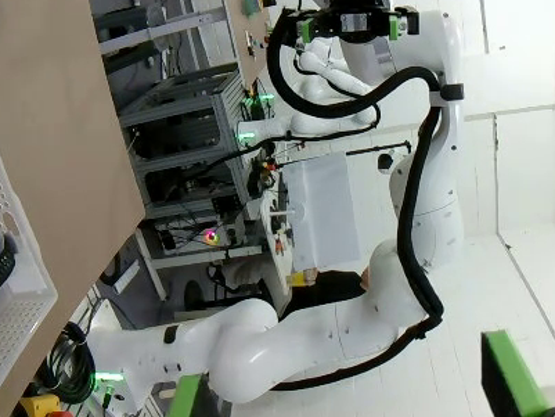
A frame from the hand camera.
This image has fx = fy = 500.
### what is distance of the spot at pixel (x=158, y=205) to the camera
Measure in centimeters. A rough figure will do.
266 centimeters.

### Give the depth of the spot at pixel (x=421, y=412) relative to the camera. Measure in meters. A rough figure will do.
2.61 meters.

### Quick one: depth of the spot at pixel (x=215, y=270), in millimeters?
3160 millimeters.

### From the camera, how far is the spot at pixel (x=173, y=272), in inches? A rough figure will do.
115 inches.

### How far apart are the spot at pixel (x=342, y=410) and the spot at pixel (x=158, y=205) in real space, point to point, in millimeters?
1595 millimeters.

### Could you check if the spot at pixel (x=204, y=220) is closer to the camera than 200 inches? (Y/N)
Y.

